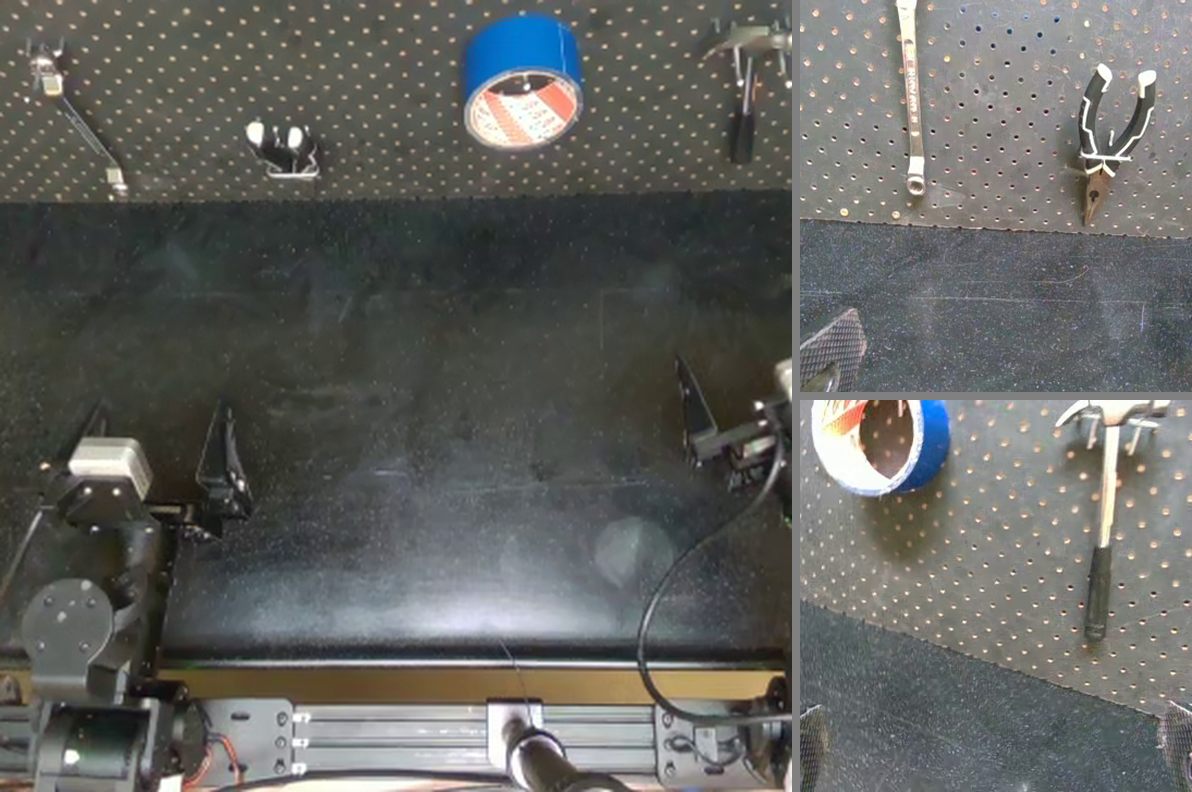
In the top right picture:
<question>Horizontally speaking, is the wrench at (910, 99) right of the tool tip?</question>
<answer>no</answer>
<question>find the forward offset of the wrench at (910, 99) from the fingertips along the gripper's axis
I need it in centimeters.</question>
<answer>23.6</answer>
